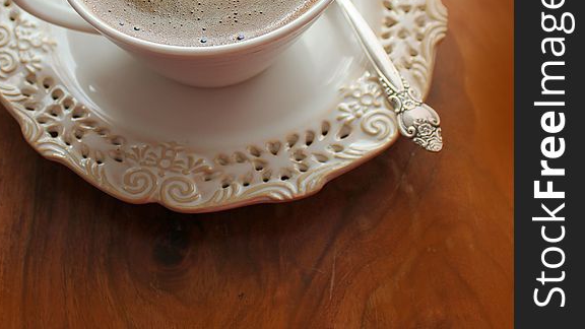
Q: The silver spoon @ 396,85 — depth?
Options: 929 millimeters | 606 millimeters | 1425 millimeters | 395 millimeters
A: 395 millimeters
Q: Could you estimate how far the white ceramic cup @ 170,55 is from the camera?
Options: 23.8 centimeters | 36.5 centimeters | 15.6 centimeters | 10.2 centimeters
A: 36.5 centimeters
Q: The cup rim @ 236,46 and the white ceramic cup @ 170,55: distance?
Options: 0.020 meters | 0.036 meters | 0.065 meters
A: 0.020 meters
